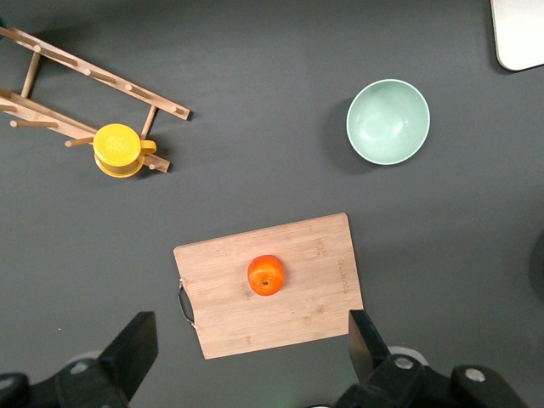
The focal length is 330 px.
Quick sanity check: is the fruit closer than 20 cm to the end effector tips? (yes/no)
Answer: no
